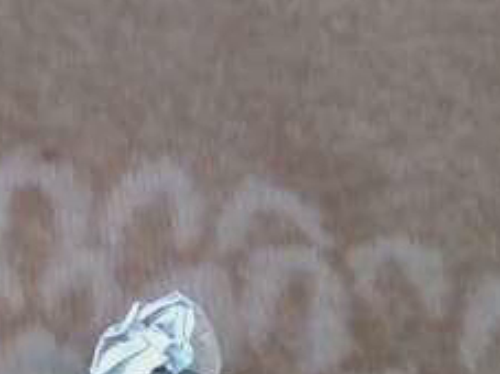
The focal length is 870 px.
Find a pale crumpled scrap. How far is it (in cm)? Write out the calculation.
Location: (153, 333)
Opposite edges: (94, 350), (214, 333)
Size in pixels = sqrt((214 - 94)^2 + (350 - 333)^2) = 121 px
Physical size: about 3.3 cm
Depth = focal length * physical size / size in pixels = 870 * 3.3 / 121 = 23.7 cm
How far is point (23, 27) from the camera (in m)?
0.383
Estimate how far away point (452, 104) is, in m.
0.369
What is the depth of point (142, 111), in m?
0.343
